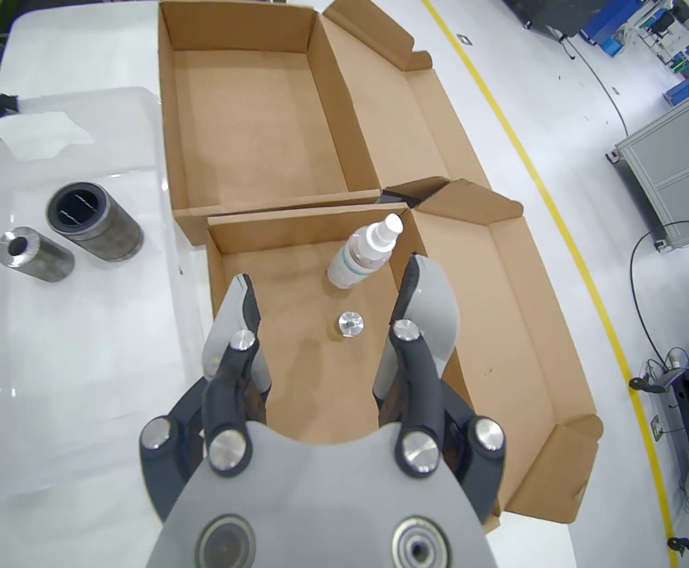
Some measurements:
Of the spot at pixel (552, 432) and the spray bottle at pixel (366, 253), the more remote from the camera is the spot at pixel (552, 432).
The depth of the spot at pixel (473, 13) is 211.8 cm.
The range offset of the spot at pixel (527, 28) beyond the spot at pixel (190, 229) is 219.2 cm.
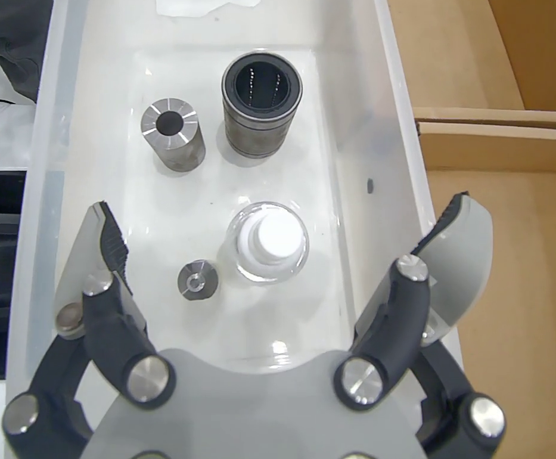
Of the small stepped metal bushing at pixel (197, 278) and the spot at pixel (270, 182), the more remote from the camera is the spot at pixel (270, 182).
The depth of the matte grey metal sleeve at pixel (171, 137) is 17.9 cm.
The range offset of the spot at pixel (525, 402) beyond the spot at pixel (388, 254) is 6.4 cm.
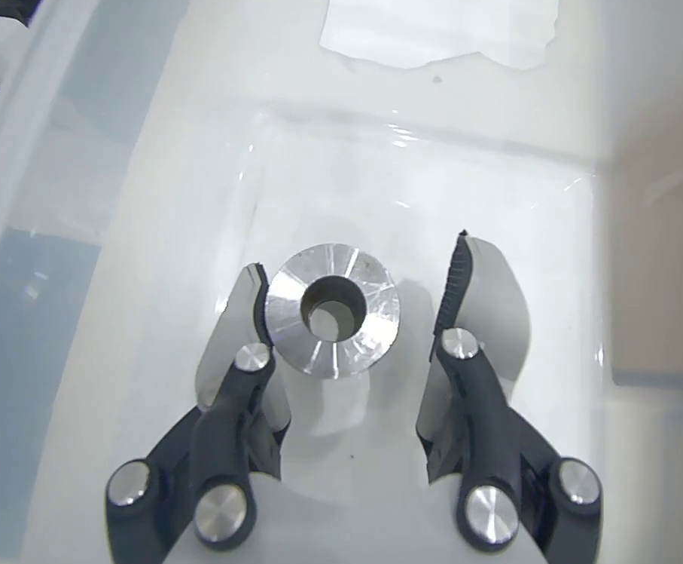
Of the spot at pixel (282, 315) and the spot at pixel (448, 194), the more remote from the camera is the spot at pixel (448, 194).
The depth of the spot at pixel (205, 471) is 6.8 cm.
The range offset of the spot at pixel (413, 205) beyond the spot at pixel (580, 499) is 9.9 cm.
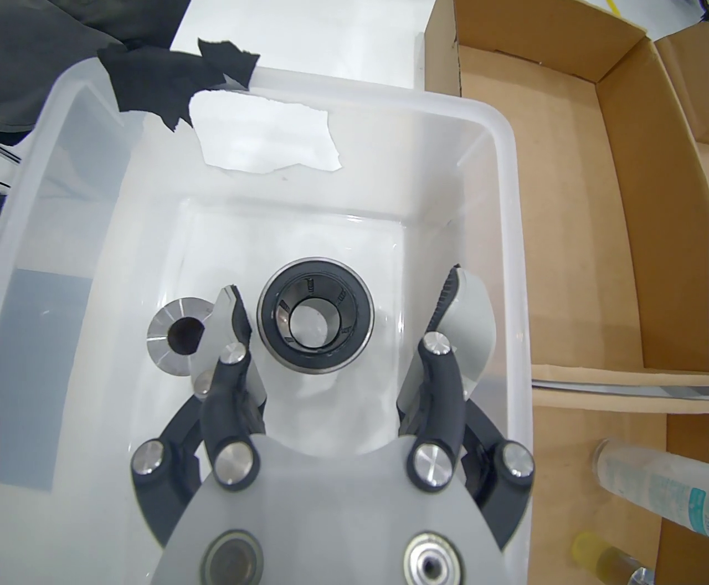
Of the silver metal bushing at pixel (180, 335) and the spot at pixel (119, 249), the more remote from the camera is the spot at pixel (119, 249).
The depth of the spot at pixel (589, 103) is 25.8 cm.
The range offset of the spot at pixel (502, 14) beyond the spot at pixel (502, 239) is 11.8 cm.
